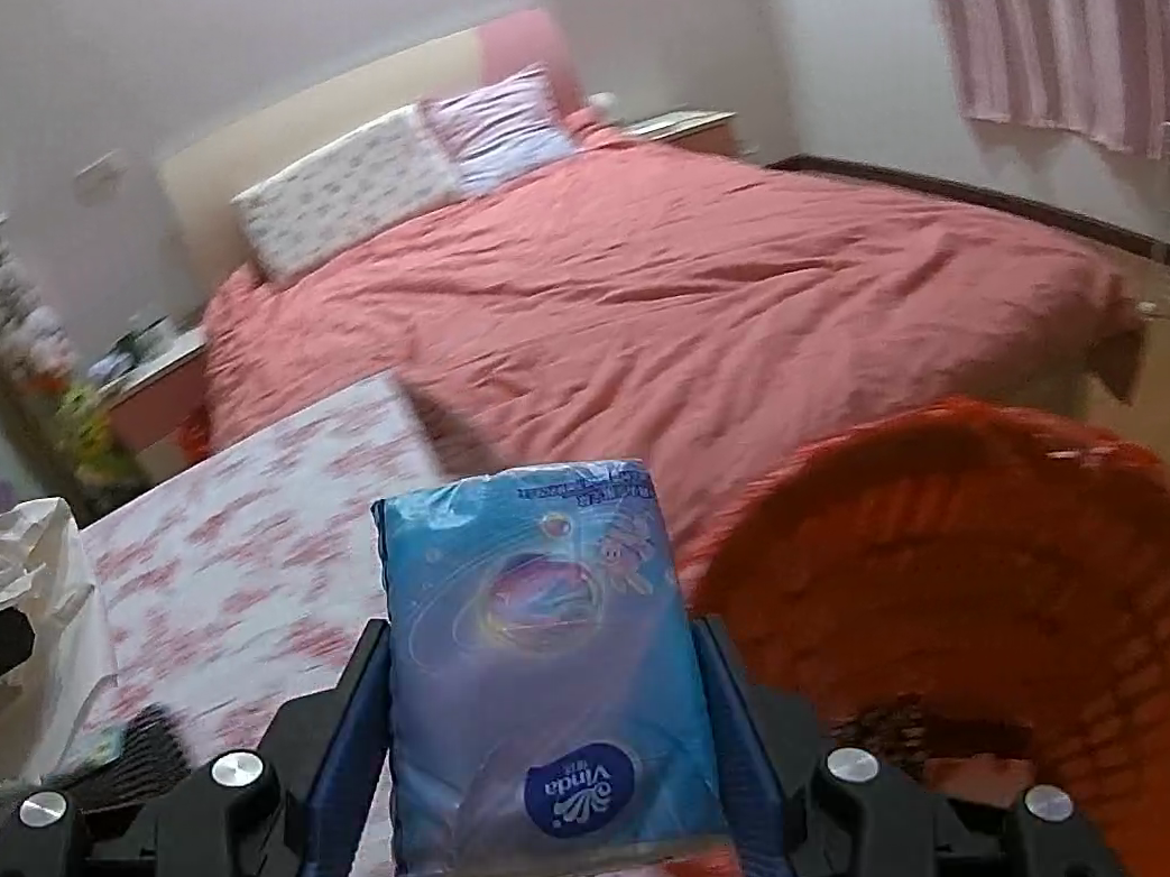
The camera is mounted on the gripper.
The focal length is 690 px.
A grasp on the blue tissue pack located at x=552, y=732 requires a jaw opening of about 4.7 cm.
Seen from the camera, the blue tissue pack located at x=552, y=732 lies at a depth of 9.6 cm.
